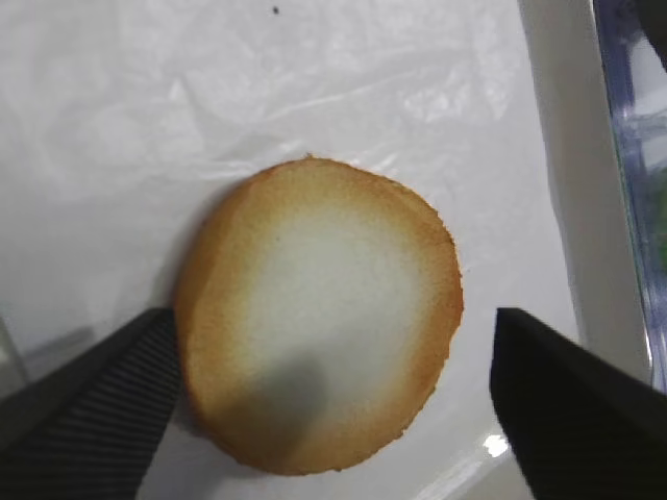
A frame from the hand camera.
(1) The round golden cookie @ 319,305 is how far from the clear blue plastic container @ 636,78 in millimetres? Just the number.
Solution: 203
